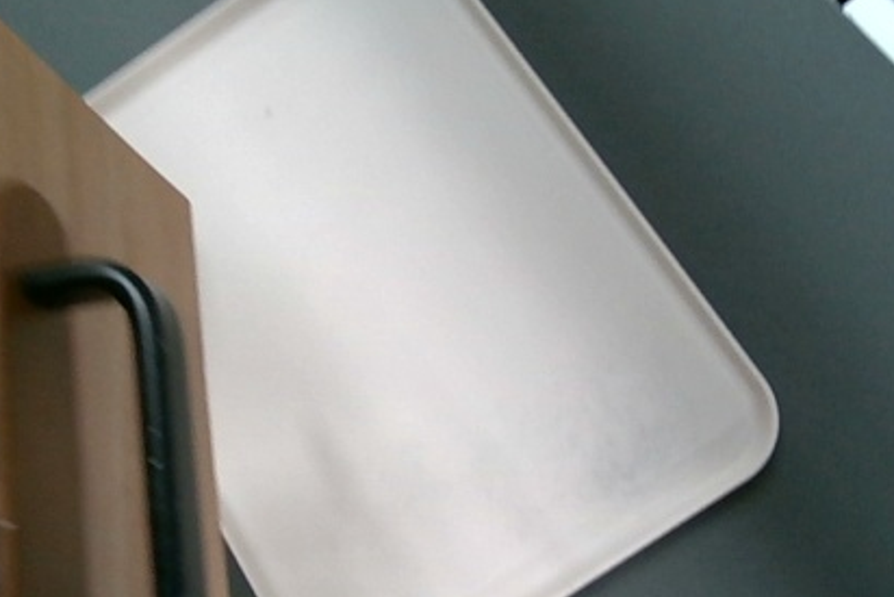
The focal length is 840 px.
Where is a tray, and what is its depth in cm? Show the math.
Location: (474, 385)
Edges: (194, 20), (574, 590)
Size in the image = sqrt((574 - 194)^2 + (590 - 20)^2) = 685 px
Actual size ≈ 39.0 cm
Distance from the camera = focal length * actual size / size in the image = 840 * 39.0 / 685 = 47.8 cm
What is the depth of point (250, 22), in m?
0.489
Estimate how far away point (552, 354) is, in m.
0.435
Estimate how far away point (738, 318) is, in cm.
42.4
